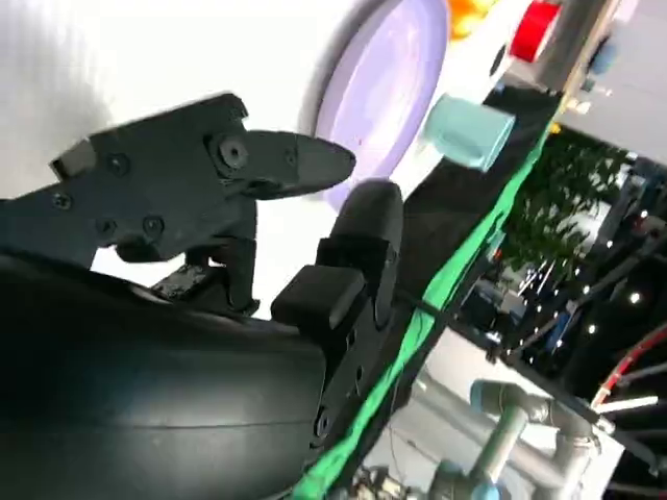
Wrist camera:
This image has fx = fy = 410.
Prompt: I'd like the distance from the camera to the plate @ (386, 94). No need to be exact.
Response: About 38 centimetres

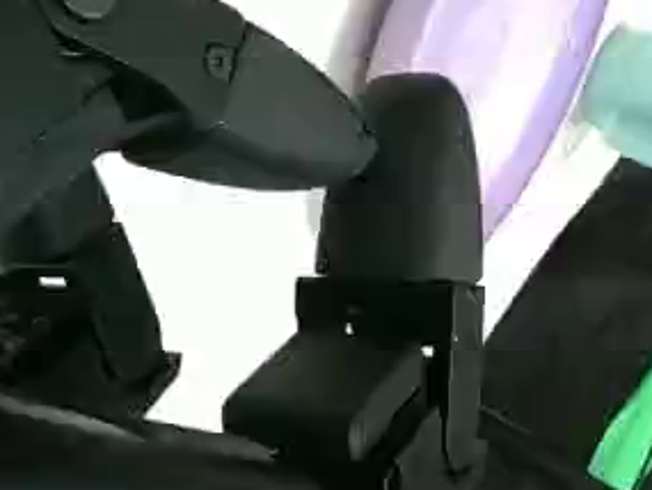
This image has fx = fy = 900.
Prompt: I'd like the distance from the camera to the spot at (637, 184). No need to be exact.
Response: About 105 centimetres

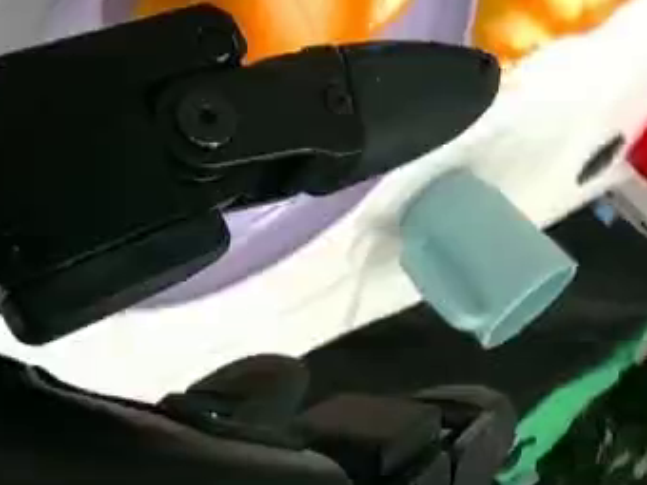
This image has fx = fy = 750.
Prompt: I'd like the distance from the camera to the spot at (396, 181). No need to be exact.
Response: About 45 centimetres

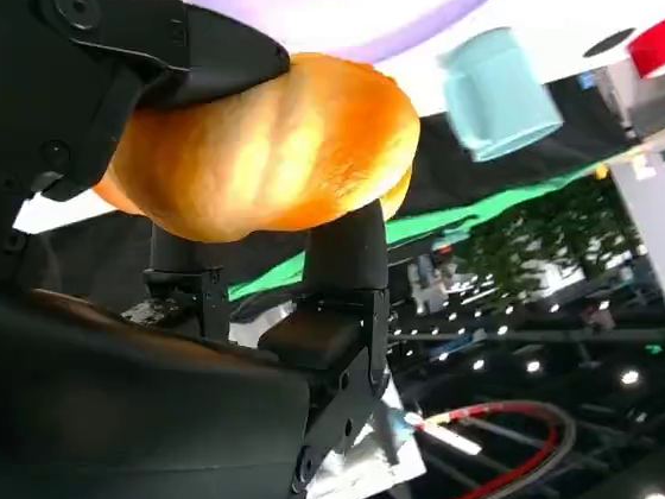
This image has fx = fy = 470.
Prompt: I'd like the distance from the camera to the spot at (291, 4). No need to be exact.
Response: About 26 centimetres

